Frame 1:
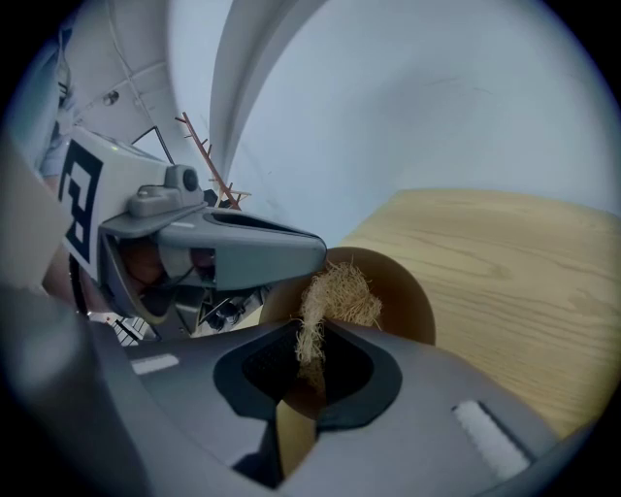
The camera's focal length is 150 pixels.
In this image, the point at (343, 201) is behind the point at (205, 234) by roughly 19.1 inches.
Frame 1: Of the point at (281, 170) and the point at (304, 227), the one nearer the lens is the point at (281, 170).
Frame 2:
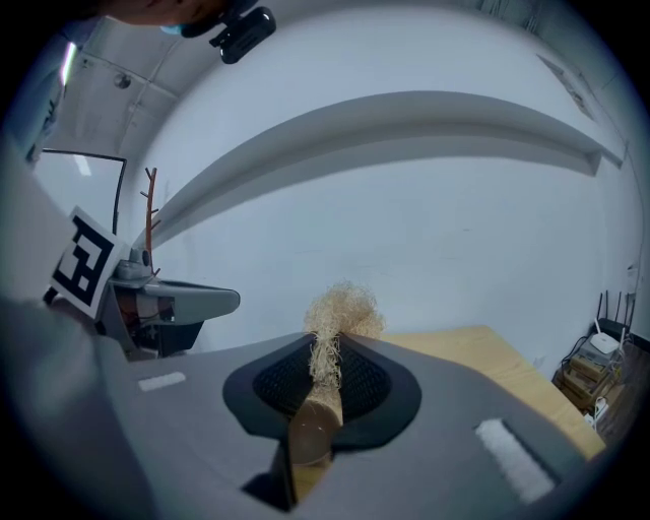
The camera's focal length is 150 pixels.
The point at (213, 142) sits 19.3 inches from the camera.
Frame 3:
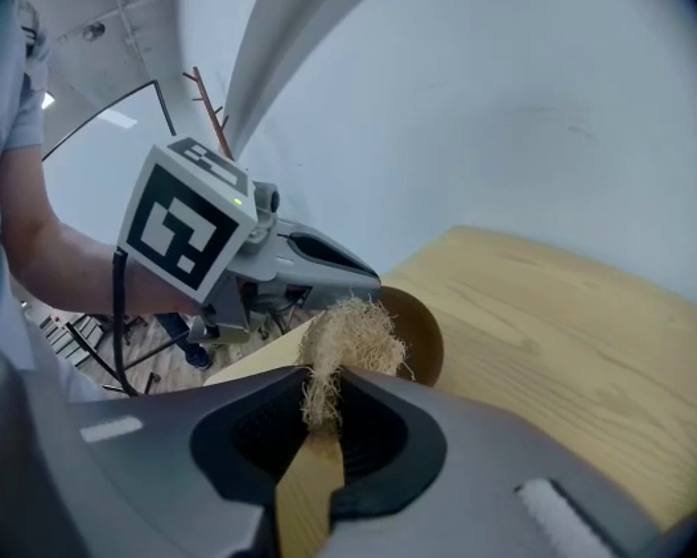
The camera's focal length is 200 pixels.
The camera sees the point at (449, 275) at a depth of 12.1 inches.
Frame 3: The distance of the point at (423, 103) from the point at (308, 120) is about 18.7 inches.
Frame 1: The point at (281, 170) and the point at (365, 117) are 20.8 inches apart.
